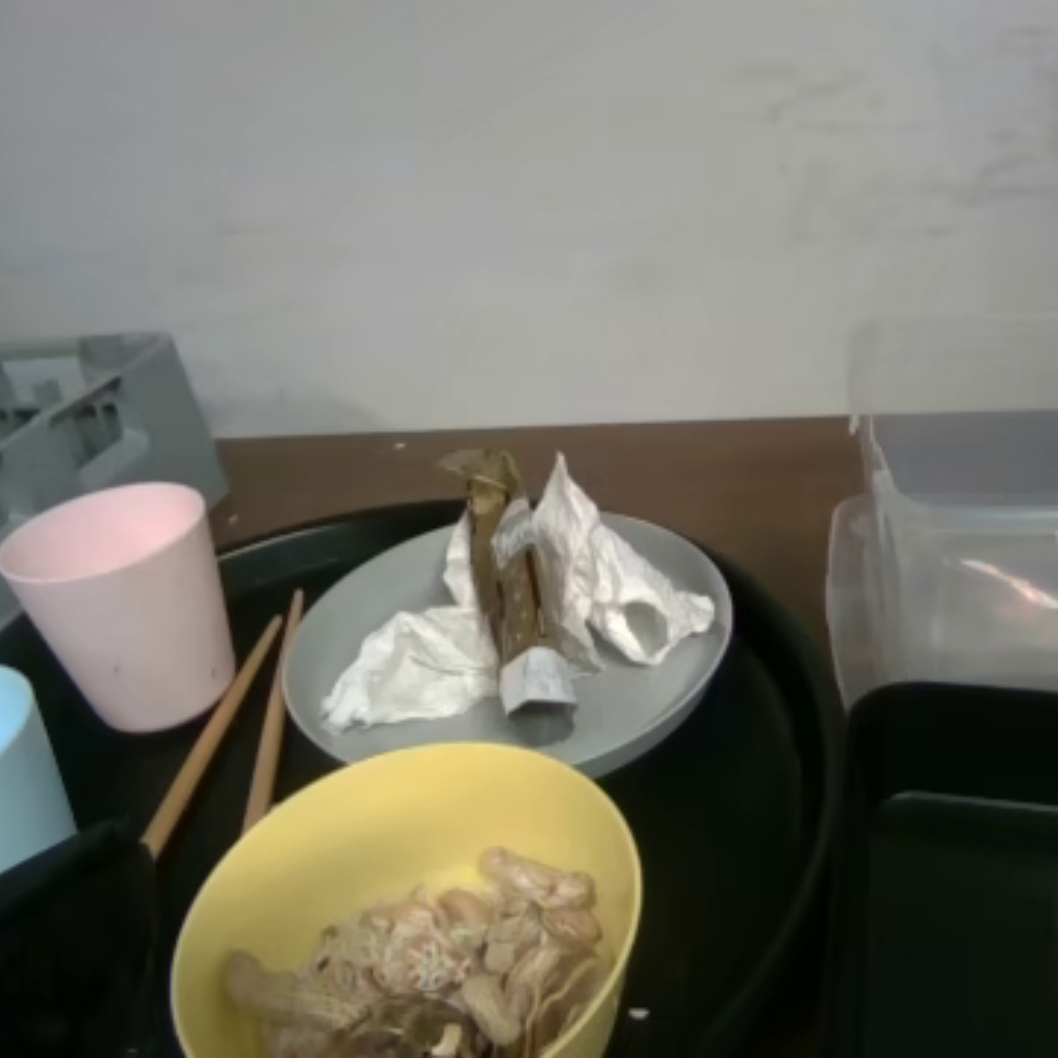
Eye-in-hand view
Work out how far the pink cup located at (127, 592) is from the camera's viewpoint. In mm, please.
351 millimetres
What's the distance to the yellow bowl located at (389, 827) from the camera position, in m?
0.297 metres
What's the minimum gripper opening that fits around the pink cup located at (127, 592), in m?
0.068 metres
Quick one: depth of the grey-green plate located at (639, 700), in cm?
37.4 centimetres
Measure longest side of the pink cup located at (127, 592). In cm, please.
10.2 centimetres
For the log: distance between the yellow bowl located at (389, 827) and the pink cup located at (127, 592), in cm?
14.0 centimetres
